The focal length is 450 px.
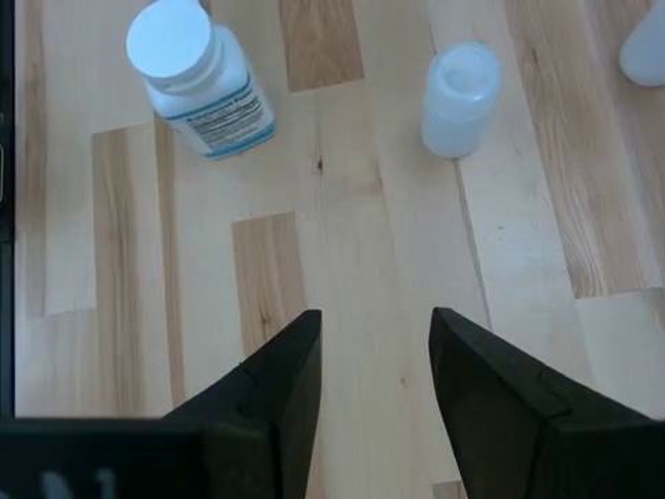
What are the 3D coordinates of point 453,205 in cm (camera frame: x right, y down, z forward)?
(6.6, -2.4, 24.7)

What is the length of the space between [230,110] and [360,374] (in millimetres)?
150

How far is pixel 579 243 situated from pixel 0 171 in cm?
33.7

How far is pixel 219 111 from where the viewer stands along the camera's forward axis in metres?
0.223

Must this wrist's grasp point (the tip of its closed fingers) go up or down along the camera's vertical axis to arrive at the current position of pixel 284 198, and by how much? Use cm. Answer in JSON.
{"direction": "up", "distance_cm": 4.8}

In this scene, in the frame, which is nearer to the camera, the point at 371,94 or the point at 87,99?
the point at 371,94

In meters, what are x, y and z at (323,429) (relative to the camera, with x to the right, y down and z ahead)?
(-0.005, 0.093, 0.234)

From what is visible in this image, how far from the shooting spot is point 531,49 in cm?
25.7

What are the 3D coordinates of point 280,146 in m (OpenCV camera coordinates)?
(-0.031, -0.061, 0.267)

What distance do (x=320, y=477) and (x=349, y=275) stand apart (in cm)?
10.5

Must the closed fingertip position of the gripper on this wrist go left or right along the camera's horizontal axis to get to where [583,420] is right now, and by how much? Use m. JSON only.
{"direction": "right", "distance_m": 0.022}

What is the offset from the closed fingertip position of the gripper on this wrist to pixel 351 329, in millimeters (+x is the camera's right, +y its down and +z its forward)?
(-1, 23, 133)

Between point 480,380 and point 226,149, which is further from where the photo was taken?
point 226,149

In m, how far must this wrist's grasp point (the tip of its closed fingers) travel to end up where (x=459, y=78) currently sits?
0.136

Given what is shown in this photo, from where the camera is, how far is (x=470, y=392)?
81 millimetres

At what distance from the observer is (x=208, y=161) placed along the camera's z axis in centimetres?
27.2

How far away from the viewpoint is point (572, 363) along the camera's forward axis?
224 mm

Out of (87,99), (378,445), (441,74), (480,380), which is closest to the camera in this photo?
(480,380)

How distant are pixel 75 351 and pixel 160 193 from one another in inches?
4.10

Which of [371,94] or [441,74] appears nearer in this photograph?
[441,74]

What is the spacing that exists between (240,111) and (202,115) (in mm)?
20

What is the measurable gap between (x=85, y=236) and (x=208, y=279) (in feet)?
0.279

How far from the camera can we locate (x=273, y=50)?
0.919 feet

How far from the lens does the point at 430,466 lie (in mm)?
224

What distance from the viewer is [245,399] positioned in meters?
0.063

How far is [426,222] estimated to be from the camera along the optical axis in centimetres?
24.7

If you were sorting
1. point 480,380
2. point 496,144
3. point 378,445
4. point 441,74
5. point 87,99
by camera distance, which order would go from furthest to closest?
point 87,99
point 496,144
point 378,445
point 441,74
point 480,380
